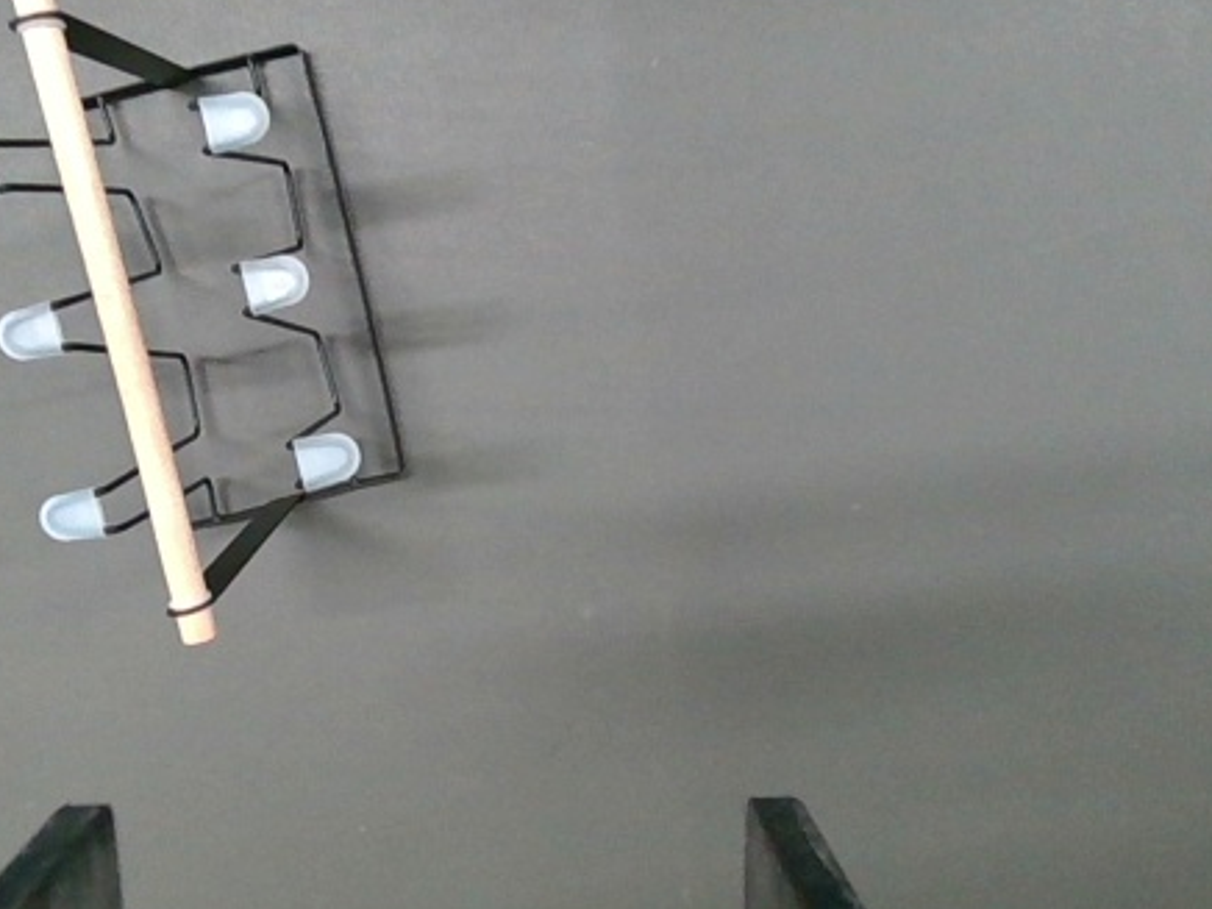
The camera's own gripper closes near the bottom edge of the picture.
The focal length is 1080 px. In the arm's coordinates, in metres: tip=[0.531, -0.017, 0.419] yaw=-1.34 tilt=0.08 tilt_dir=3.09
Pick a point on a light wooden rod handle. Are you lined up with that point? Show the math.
Light wooden rod handle: at (45, 48)
Spot straight below the gripper: (502, 449)
Gap right in the image ≈ -0.152 m
Gap up in the image ≈ 0.172 m
Image right, in the arm's axes = (cos(yaw), sin(yaw)) = (cos(-1.34), sin(-1.34)) = (0.229, -0.973)
Image up, in the arm's axes = (-sin(yaw), cos(yaw)) = (0.973, 0.229)
Move = gap right · image right + gap up · image up = -0.152 · (0.229, -0.973) + 0.172 · (0.973, 0.229) = (0.133, 0.187) m
New position = tip + move = (0.531, -0.017) + (0.133, 0.187) = (0.664, 0.170) m
Distance to move = √(0.133² + 0.187²) = 0.229 m
Lined up (within 0.02 m)? 0.229 ≥ 0.02, so no
